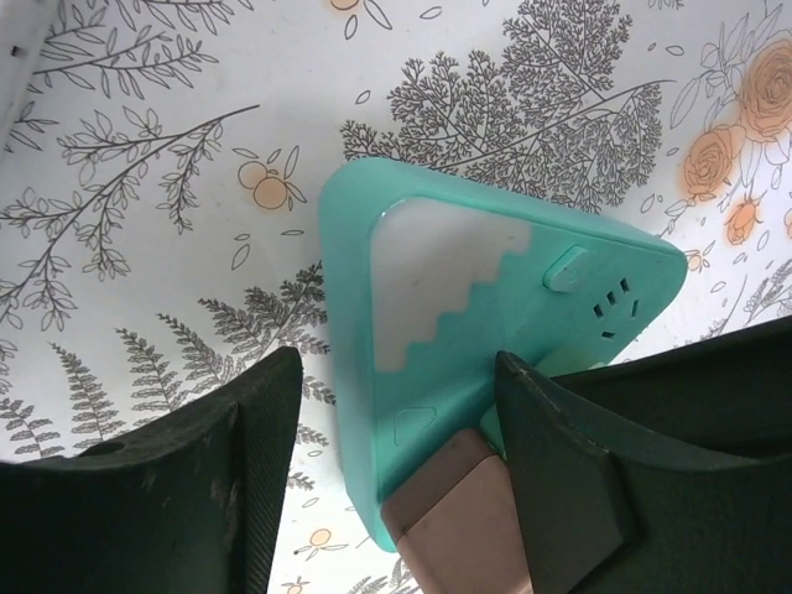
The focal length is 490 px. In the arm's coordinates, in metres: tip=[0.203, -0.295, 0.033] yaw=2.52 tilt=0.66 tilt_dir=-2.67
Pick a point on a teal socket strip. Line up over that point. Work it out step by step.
Teal socket strip: pixel (472, 286)
Spot straight below the gripper: (395, 359)
Gap right in the picture ≈ 0.013 m
Gap up in the picture ≈ 0.028 m
Picture right, in the arm's axes = (cos(yaw), sin(yaw)) = (cos(2.52), sin(2.52)) = (-0.813, 0.582)
Picture up, in the arm's axes = (-sin(yaw), cos(yaw)) = (-0.582, -0.813)
Move = gap right · picture right + gap up · picture up = 0.013 · (-0.813, 0.582) + 0.028 · (-0.582, -0.813) = (-0.027, -0.015) m
Goal = tip + move = (0.203, -0.295) + (-0.027, -0.015) = (0.176, -0.310) m
Distance to move = √((-0.027)² + (-0.015)²) = 0.031 m
Lined up before the move (within 0.02 m)? 0.031 ≥ 0.02, so no
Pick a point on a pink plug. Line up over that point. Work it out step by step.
Pink plug: pixel (457, 520)
Spot straight below the gripper: (395, 359)
Gap right in the picture ≈ 0.006 m
Gap up in the picture ≈ -0.035 m
Picture right, in the arm's axes = (cos(yaw), sin(yaw)) = (cos(2.52), sin(2.52)) = (-0.813, 0.582)
Picture up, in the arm's axes = (-sin(yaw), cos(yaw)) = (-0.582, -0.813)
Move = gap right · picture right + gap up · picture up = 0.006 · (-0.813, 0.582) + (-0.035) · (-0.582, -0.813) = (0.015, 0.032) m
Goal = tip + move = (0.203, -0.295) + (0.015, 0.032) = (0.218, -0.263) m
Distance to move = √(0.015² + 0.032²) = 0.035 m
Lined up before the move (within 0.02 m)? 0.035 ≥ 0.02, so no
